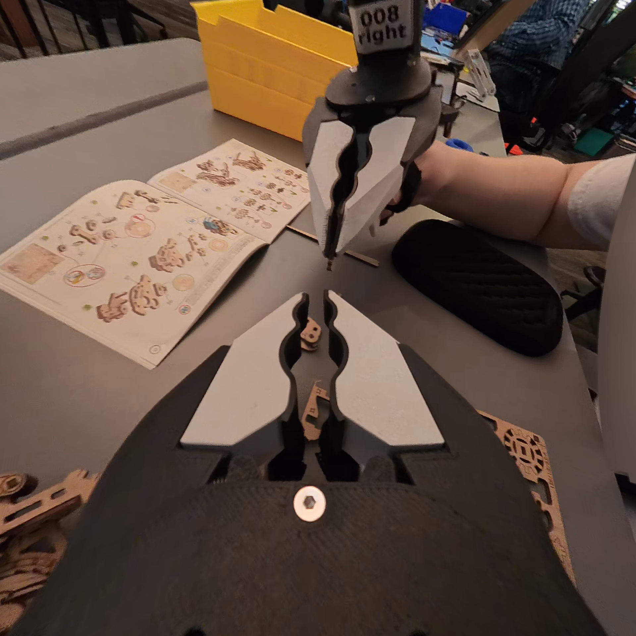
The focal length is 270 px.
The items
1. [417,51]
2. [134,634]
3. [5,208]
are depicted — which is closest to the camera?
[134,634]

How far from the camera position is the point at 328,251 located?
0.516ft

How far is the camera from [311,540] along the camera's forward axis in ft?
0.15

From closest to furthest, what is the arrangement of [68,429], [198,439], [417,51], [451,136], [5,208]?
[198,439]
[68,429]
[417,51]
[5,208]
[451,136]

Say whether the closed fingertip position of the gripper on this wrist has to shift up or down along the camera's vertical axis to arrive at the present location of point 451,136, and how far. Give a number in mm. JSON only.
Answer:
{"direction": "up", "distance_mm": 458}

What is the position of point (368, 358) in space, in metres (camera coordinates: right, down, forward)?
(0.017, 0.014, 0.089)

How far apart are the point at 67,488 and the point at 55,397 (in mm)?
64

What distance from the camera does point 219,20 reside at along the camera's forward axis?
0.31 meters

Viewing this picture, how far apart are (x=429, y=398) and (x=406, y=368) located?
0.48 inches

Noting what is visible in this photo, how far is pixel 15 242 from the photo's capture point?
19.9cm

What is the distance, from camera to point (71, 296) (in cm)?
18.3

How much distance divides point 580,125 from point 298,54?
498.4 cm

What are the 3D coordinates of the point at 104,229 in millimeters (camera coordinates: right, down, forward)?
(-169, -70, 211)

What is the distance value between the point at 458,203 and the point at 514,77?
1839 millimetres

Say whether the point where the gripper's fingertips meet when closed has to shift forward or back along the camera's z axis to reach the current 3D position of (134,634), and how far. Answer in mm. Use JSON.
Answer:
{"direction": "back", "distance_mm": 116}

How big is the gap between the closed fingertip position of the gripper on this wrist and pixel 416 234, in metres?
0.20

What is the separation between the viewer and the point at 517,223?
319mm

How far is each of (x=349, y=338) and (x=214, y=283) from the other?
0.478 feet

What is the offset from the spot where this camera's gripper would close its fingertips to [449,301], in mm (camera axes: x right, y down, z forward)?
(130, -2, 110)

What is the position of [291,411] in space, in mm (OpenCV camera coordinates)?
(-7, 26, 73)

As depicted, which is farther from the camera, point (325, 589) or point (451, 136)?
point (451, 136)

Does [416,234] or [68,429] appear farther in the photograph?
[416,234]

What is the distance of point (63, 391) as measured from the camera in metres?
0.15

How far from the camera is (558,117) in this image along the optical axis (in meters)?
1.56

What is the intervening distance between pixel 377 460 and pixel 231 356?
56 mm

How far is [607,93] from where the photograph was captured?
2.97 metres

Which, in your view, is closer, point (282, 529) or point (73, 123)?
point (282, 529)
